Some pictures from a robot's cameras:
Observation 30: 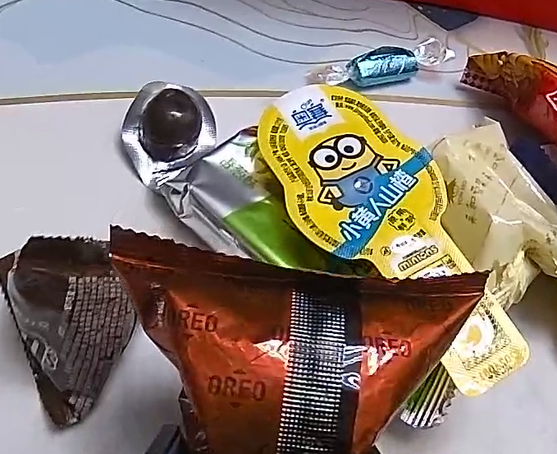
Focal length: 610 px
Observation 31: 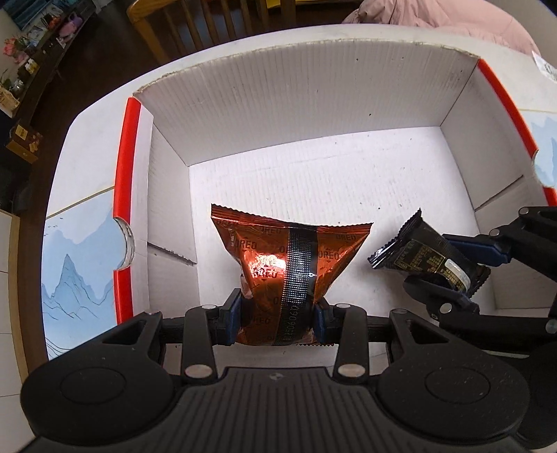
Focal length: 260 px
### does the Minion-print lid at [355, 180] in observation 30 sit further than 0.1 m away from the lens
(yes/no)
yes

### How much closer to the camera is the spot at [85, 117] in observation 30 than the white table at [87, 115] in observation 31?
0.058 m

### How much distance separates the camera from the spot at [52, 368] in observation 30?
0.170 m

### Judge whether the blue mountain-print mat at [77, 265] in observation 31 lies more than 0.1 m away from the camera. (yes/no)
yes

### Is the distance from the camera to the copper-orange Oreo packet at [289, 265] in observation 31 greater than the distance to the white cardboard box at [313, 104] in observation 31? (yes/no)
no

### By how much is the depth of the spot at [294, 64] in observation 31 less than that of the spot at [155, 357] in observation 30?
0.042 m

